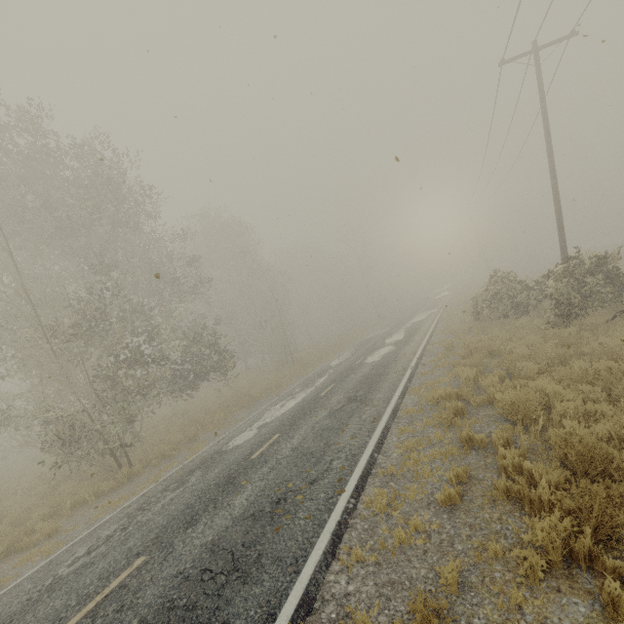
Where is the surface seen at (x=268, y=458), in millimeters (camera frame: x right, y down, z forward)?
(-1214, 4104, 8727)

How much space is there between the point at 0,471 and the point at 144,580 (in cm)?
2749

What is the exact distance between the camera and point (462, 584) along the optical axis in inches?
148

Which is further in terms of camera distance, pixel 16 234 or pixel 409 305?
pixel 409 305

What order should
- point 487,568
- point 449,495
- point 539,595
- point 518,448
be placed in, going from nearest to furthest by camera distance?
1. point 539,595
2. point 487,568
3. point 449,495
4. point 518,448

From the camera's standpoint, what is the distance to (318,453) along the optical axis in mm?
8086

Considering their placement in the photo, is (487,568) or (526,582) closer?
(526,582)

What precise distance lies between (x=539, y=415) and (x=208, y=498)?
779 centimetres

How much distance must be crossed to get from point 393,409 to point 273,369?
20974 mm

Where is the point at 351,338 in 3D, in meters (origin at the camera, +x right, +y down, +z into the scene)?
(4.29, 2.91, 33.88)

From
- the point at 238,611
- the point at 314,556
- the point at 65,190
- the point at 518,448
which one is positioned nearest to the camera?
the point at 238,611

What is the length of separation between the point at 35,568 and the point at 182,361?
999cm

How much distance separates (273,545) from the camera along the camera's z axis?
5.23 m

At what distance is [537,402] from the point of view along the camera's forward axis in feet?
21.5

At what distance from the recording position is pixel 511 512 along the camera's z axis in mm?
4562

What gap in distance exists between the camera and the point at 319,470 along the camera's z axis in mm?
7238

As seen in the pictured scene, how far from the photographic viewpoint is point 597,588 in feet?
10.8

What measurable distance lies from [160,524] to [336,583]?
190 inches

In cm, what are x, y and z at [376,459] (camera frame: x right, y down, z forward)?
(149, 340, 718)

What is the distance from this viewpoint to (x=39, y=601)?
5801mm

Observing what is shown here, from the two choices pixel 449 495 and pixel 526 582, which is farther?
pixel 449 495

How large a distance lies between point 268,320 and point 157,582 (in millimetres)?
23621

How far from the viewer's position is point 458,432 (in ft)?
21.2
